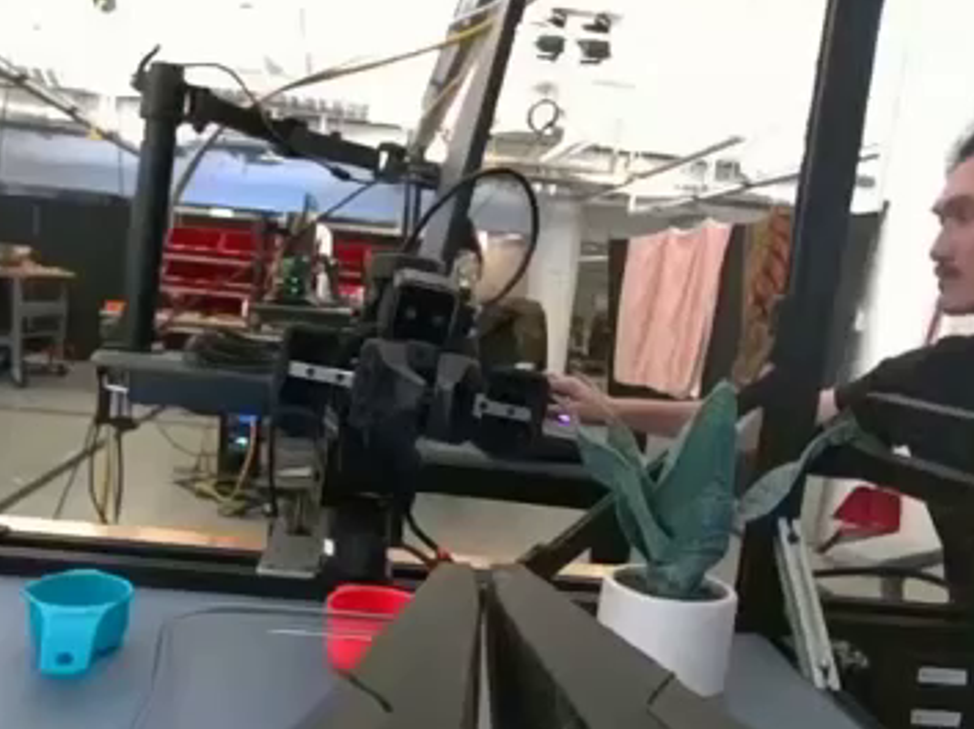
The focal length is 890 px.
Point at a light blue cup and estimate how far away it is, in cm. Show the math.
Pixel: (78, 614)
Endpoints: (30, 631), (127, 612)
Span in pixels = √((127 - 30)² + (631 - 612)²) = 99 px
True span ≈ 6.8 cm
Distance = focal length · true span / span in pixels = 890 · 6.8 / 99 = 61.1 cm
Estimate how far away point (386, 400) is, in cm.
58.6
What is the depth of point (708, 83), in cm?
452.0
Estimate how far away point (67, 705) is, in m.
0.563
